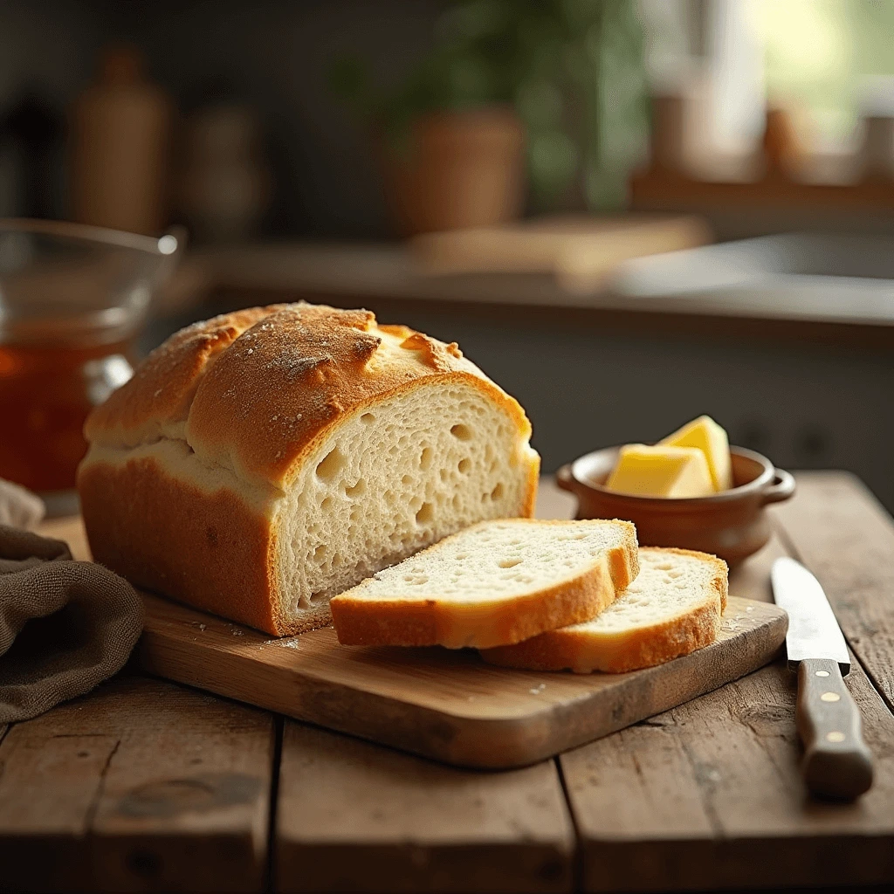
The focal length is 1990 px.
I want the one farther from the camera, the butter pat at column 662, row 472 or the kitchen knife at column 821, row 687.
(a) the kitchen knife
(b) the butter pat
b
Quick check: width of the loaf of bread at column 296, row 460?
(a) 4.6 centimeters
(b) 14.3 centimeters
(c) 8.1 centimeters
b
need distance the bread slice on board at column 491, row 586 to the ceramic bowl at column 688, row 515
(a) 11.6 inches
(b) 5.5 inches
b
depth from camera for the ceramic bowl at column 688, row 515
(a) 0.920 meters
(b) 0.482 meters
a
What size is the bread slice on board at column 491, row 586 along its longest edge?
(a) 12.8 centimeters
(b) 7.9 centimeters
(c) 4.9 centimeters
a
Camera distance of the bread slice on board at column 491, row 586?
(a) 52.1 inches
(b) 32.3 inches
b
